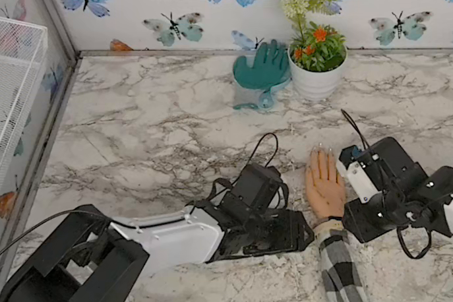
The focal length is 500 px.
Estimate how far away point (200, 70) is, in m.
1.201
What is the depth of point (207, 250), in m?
0.644
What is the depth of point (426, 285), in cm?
87.8
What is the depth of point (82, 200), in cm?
98.3
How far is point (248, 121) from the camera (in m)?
1.102
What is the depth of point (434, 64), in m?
1.217
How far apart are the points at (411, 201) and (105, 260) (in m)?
0.378
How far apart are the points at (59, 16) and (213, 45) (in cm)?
36.7
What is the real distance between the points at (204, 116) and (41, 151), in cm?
37.3
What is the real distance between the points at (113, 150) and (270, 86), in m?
0.366
